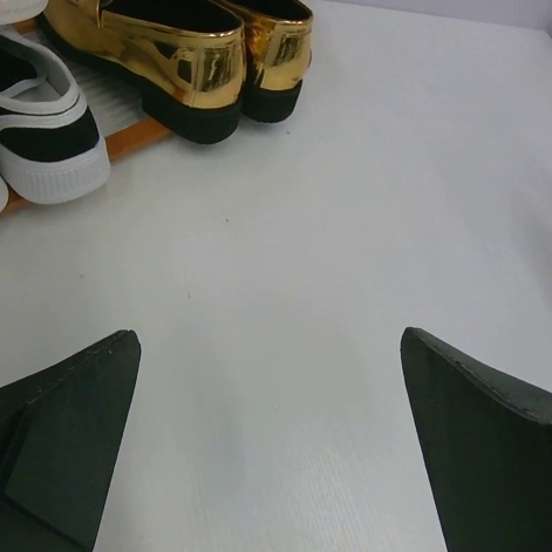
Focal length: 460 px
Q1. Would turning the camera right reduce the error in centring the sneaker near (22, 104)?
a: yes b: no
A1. b

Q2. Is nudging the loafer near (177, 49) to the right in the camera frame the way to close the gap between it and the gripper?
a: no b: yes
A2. b

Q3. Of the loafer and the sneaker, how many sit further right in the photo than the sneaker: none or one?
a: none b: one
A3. b

